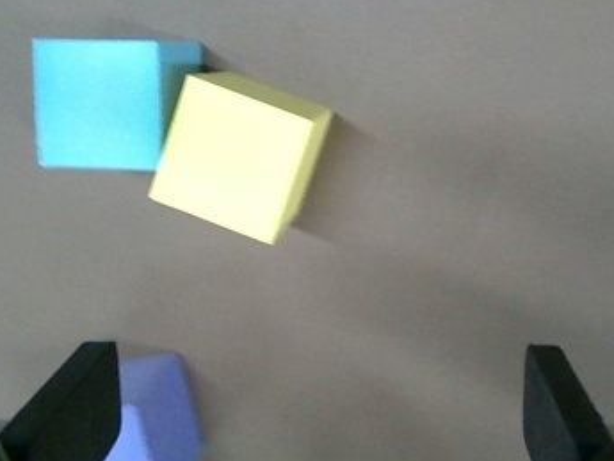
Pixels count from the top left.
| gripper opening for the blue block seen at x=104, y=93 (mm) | 64 |
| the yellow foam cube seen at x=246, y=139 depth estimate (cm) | 31.1 |
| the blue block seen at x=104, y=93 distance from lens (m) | 0.315 |
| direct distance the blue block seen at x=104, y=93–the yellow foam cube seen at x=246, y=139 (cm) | 6.9 |
